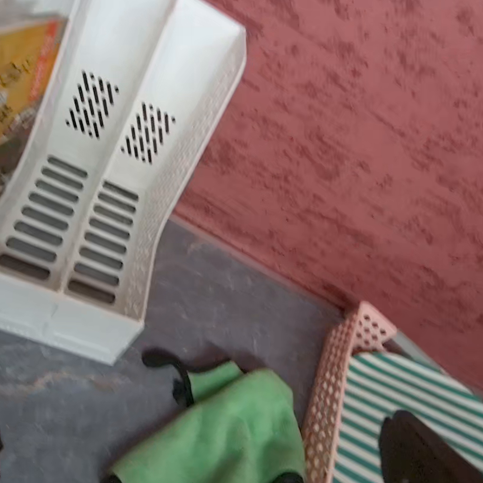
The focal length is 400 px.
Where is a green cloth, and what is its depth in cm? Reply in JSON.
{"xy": [227, 451], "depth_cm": 41.5}
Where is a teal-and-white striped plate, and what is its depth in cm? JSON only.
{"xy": [392, 385], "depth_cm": 54.7}
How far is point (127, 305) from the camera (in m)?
0.460
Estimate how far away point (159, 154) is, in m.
0.553
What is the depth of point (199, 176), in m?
0.590
